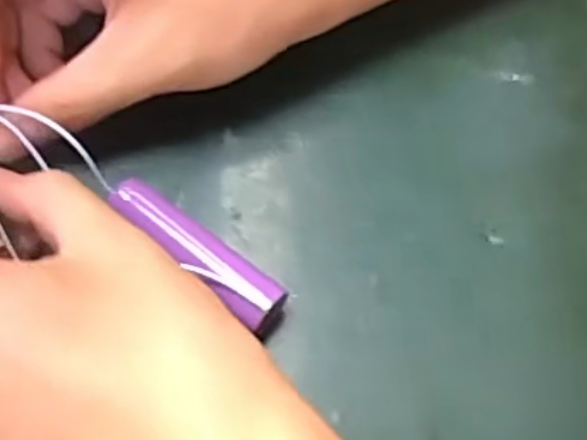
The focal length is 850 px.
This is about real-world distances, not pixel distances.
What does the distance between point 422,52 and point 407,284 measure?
9.6cm

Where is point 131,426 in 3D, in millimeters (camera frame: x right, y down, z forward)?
(-38, 49, 197)

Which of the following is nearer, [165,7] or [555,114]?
[165,7]

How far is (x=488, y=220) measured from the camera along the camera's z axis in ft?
0.982

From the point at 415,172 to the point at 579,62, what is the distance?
8.1cm

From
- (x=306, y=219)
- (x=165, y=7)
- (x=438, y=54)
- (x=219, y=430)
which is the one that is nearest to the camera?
(x=219, y=430)

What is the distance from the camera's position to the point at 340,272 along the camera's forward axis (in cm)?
28.7

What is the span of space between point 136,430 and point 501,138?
181mm

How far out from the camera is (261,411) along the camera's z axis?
0.207m

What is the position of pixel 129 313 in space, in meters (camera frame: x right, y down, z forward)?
(-0.040, 0.023, 0.206)

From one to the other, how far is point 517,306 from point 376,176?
66mm

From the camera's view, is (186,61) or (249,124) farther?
(249,124)

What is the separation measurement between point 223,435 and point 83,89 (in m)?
0.129

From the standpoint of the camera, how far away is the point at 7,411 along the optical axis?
19.3 cm

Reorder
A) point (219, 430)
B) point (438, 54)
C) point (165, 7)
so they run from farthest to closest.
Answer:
1. point (438, 54)
2. point (165, 7)
3. point (219, 430)

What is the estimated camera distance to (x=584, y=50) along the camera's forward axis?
333mm

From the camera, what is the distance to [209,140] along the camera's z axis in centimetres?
30.7

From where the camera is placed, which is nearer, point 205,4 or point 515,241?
point 205,4

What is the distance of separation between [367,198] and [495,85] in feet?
0.230

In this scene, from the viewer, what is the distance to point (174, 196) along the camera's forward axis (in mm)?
294

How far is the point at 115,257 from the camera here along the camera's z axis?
0.222 metres

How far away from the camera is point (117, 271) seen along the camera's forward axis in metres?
0.217

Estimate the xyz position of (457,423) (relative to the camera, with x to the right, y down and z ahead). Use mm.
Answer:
(52, 64, 268)
